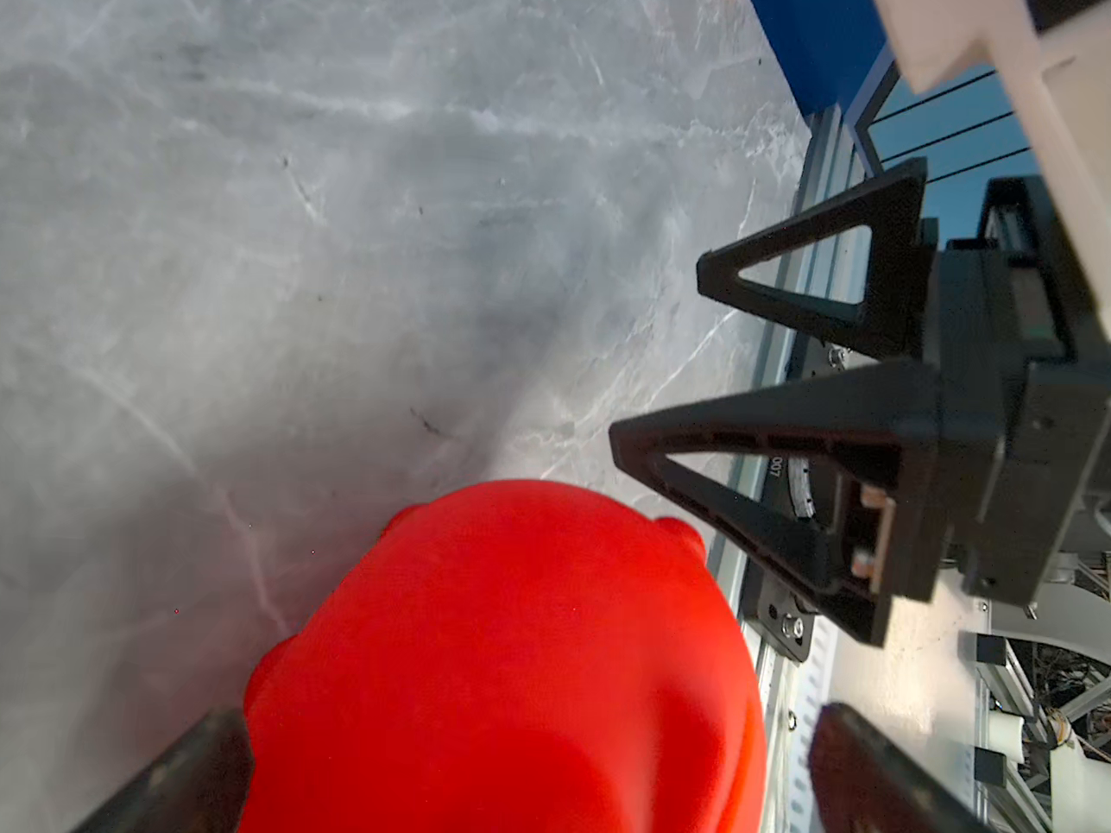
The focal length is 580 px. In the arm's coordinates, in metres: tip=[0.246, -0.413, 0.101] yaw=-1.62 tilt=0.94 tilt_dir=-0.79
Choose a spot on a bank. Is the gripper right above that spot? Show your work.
Bank: pixel (496, 707)
Going straight down, the gripper lands at: (321, 650)
Gap right in the picture ≈ -0.006 m, ignoring height (the point only appears right of the landing spot because of the viewpoint)
Gap up in the picture ≈ 0.005 m, ignoring height (the point only appears below the landing spot because of the viewpoint)
Picture right, in the arm's axes = (cos(yaw), sin(yaw)) = (cos(-1.62), sin(-1.62)) = (-0.049, -0.999)
Picture up, in the arm's axes = (-sin(yaw), cos(yaw)) = (0.999, -0.049)
Move = gap right * picture right + gap up * picture up = -0.006 * (-0.049, -0.999) + 0.005 * (0.999, -0.049) = (0.005, 0.006) m
Target = tip + move = (0.246, -0.413) + (0.005, 0.006) = (0.251, -0.407) m
Distance to move = sqrt(0.005^2 + 0.006^2) = 0.008 m
Lined up (within 0.02 m)? 0.008 < 0.02, so yes
